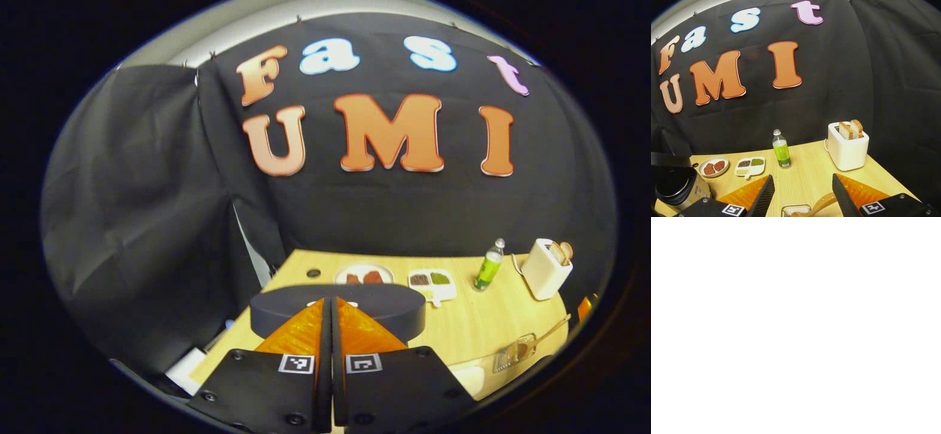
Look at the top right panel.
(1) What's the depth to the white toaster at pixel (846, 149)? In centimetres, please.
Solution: The white toaster at pixel (846, 149) is at a depth of 40.9 cm.
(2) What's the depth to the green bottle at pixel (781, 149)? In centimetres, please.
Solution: The green bottle at pixel (781, 149) is at a depth of 50.9 cm.
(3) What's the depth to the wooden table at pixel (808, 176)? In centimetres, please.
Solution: The wooden table at pixel (808, 176) is at a depth of 45.8 cm.
